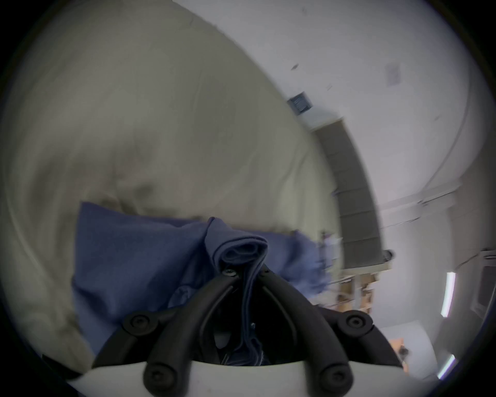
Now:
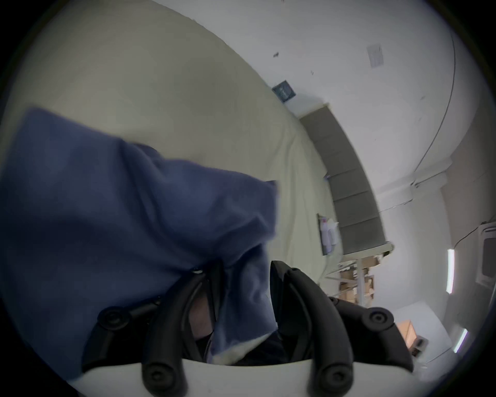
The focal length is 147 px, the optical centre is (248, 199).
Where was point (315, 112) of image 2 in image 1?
[330, 125]
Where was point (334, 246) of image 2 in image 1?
[335, 260]
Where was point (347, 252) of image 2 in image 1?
[347, 267]
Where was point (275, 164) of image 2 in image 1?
[285, 186]
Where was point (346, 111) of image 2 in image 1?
[360, 126]
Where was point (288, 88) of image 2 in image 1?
[305, 100]
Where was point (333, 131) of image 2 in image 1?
[346, 147]
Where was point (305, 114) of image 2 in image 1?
[320, 127]
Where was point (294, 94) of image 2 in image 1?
[310, 106]
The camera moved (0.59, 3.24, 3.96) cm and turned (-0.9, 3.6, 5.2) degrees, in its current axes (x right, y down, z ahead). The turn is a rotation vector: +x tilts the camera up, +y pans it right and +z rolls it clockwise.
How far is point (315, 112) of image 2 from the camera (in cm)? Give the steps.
In image 1: (330, 125)
Lens distortion: too large to triangulate
Depth ≈ 101.6 cm
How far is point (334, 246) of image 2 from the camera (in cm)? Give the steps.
In image 1: (335, 260)
Lens distortion: too large to triangulate
Depth ≈ 62.1 cm
